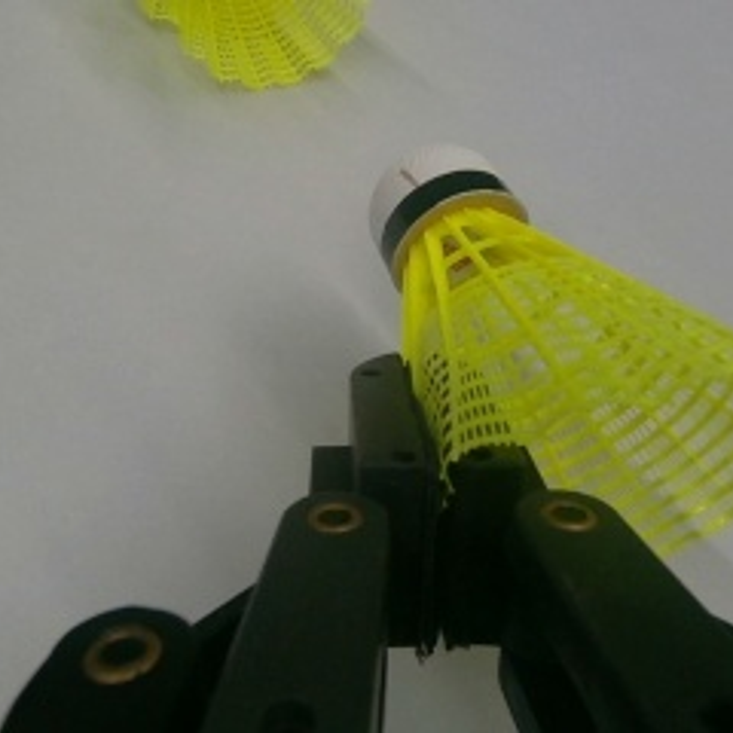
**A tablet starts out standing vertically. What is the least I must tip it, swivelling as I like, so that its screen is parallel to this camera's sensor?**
56°

